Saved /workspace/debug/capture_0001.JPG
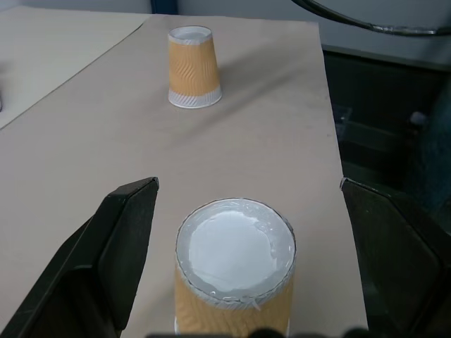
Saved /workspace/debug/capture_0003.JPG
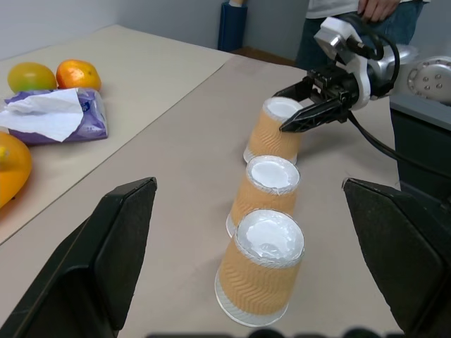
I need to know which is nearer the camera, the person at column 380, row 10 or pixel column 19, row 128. pixel column 19, row 128
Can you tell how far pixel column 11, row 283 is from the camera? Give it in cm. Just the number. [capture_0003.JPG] 23.9
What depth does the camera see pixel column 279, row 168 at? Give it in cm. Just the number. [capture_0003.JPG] 26.8
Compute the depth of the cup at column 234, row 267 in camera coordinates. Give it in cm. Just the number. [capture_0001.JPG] 10.6
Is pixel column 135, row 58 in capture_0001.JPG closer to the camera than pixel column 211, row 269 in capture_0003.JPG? No.
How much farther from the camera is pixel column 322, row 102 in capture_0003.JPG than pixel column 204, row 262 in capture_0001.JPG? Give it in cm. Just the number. 23.5
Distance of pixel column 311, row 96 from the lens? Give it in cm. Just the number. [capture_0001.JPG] 37.7
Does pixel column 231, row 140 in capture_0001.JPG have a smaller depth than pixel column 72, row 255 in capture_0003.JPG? No.
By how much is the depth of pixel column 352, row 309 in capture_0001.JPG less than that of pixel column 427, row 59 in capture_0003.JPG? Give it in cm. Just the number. 15.7
